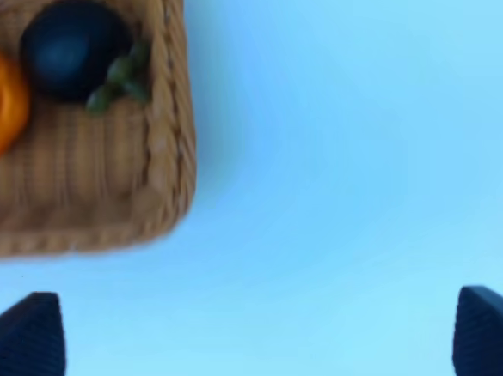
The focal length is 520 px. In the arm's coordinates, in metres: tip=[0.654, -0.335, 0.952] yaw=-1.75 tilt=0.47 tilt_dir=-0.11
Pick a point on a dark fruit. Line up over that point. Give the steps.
Dark fruit: at (73, 49)
Spot straight below the gripper: (248, 253)
Gap right in the picture ≈ -0.097 m
Gap up in the picture ≈ 0.115 m
Picture right, in the arm's axes = (cos(yaw), sin(yaw)) = (cos(-1.75), sin(-1.75)) = (-0.178, -0.984)
Picture up, in the arm's axes = (-sin(yaw), cos(yaw)) = (0.984, -0.178)
Move = gap right × picture right + gap up × picture up = -0.097 × (-0.178, -0.984) + 0.115 × (0.984, -0.178) = (0.130, 0.075) m
Goal = tip + move = (0.654, -0.335) + (0.130, 0.075) = (0.784, -0.260) m
Length of the move = √(0.130² + 0.075²) = 0.150 m
Lined up before the move (within 0.02 m)? 0.150 ≥ 0.02, so no
